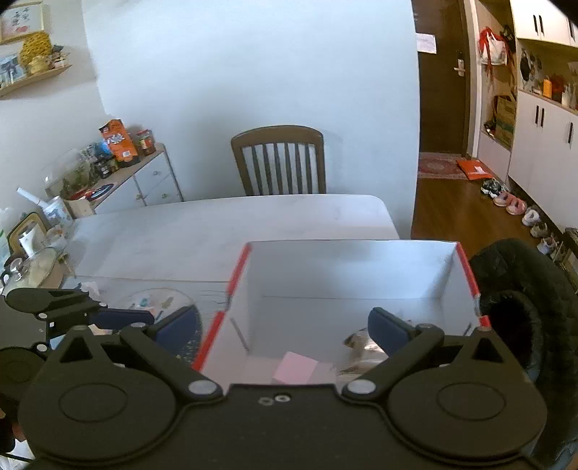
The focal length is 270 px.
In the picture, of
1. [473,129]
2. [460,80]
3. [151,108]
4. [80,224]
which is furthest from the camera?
[473,129]

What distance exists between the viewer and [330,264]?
355mm

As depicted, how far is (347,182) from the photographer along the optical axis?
51.54 inches

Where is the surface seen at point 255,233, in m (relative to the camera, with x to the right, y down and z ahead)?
(-0.059, -0.028, 0.564)

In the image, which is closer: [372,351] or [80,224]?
[372,351]

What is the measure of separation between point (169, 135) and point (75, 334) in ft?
4.784

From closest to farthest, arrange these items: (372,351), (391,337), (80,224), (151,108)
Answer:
(391,337)
(372,351)
(80,224)
(151,108)

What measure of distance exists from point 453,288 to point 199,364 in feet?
1.034

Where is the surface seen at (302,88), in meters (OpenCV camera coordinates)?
(0.086, -0.697, 1.043)

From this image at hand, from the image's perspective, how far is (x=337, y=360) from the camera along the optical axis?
1.029 ft

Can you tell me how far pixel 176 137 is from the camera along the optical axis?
1.275m

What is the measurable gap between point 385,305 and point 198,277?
331 millimetres

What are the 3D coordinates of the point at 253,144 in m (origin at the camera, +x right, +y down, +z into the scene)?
(-0.141, -0.487, 1.210)

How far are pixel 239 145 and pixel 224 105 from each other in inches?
8.62

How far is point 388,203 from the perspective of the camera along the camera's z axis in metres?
1.347

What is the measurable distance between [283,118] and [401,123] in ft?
1.806

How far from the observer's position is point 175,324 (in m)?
0.103

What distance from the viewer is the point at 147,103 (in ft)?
3.769

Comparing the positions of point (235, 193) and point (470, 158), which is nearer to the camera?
point (235, 193)

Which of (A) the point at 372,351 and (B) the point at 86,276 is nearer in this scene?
(A) the point at 372,351

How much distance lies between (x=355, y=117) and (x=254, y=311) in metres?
1.056

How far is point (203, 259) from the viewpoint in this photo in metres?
0.524

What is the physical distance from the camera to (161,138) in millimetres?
1282
